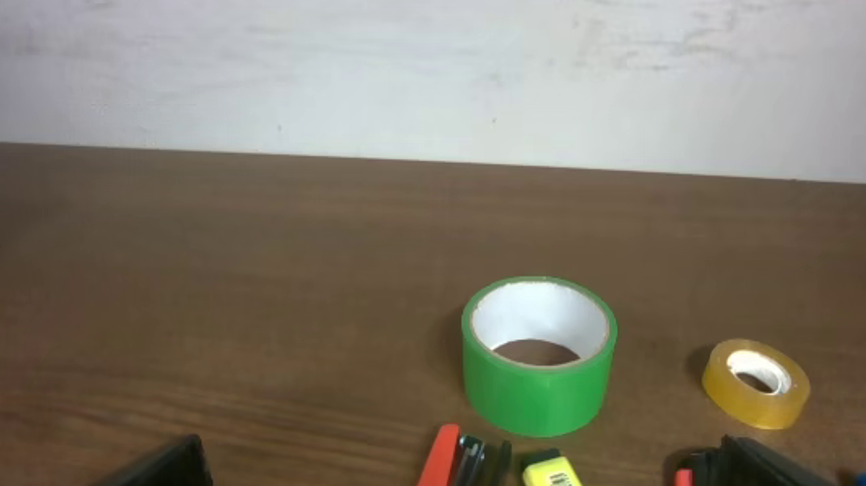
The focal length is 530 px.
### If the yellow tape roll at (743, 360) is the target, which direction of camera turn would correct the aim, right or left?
Right.

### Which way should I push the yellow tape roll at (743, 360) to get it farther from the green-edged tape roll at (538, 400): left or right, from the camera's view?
Right.

